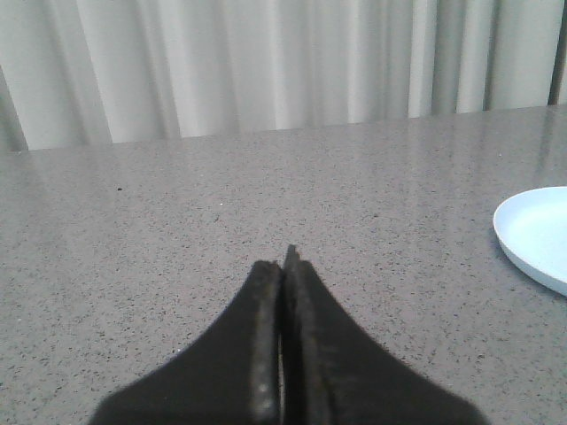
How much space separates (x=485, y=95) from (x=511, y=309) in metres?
0.569

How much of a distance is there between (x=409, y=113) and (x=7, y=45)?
68.9cm

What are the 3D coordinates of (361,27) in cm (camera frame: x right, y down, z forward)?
(12.6, -27.0, 71.1)

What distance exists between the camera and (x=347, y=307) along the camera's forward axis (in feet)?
1.153

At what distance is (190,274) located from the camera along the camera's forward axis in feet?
1.350

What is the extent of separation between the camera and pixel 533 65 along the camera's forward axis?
75.2 centimetres

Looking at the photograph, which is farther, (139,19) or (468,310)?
(139,19)

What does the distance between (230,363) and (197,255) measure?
1.242 feet

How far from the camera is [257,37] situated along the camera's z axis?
0.729 metres

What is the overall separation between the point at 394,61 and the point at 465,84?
0.435ft

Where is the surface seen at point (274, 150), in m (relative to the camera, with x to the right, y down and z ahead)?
(-0.016, -0.066, 0.687)

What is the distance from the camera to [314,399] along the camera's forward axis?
0.226 ft

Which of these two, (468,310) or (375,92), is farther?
(375,92)

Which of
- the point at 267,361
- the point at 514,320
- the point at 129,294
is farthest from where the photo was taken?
the point at 129,294

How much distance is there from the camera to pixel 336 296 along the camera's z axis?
36.5 centimetres

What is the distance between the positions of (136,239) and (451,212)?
34.2cm

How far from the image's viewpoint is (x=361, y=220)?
471 mm

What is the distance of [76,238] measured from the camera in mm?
491

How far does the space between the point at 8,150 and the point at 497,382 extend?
86.5 cm

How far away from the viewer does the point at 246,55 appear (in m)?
0.745

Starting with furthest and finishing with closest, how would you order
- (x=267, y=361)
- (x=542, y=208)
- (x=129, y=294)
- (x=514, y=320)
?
(x=542, y=208) → (x=129, y=294) → (x=514, y=320) → (x=267, y=361)

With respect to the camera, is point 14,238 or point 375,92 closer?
point 14,238

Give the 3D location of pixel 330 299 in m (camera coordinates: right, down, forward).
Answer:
(0.010, 0.024, 0.096)
